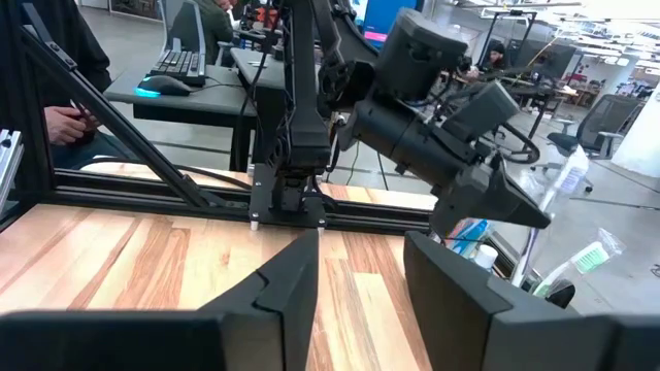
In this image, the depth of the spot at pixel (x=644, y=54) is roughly 3.94 meters.
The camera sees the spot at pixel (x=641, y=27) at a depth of 3.87 meters.
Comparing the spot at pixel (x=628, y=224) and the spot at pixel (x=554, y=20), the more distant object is the spot at pixel (x=554, y=20).
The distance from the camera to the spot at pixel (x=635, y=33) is 3.91 meters.
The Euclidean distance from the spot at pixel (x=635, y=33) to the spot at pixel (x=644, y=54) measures 0.27 meters.
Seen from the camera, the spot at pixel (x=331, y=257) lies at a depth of 0.51 meters.
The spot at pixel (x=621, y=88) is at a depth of 4.11 meters.
